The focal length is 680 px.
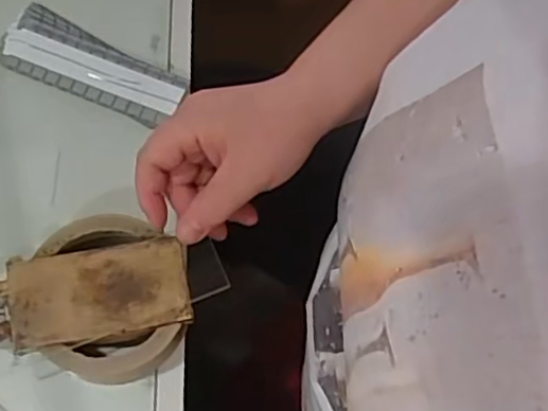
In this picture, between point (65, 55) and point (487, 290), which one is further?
point (65, 55)

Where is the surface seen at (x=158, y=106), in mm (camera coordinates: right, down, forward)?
(-80, -69, 468)

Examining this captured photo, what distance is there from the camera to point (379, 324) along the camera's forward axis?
323 millimetres

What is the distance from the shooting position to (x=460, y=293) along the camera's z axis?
0.29 meters

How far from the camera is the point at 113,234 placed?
39.7 centimetres

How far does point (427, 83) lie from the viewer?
13.10 inches

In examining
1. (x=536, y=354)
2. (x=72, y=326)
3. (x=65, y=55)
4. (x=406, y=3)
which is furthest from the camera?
(x=65, y=55)

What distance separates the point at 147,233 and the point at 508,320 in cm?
21.4

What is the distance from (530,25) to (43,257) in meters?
0.28

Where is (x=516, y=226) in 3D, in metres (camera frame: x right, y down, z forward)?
(0.099, 0.008, 0.278)

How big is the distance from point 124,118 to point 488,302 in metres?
0.29

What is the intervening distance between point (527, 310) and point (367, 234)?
98 millimetres

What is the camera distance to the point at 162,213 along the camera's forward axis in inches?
15.45

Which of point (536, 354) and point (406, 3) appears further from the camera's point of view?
point (406, 3)

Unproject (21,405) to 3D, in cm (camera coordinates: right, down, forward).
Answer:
(-14.7, 11.6, 39.0)

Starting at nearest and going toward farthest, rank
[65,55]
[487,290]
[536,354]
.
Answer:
[536,354]
[487,290]
[65,55]

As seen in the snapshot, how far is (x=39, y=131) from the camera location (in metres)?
0.47

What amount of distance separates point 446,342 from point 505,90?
0.11m

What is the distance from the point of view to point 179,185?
399 mm

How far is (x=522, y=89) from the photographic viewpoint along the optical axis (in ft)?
0.92

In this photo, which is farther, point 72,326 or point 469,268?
point 72,326

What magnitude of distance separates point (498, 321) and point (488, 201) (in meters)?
0.05

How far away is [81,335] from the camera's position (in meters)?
0.37
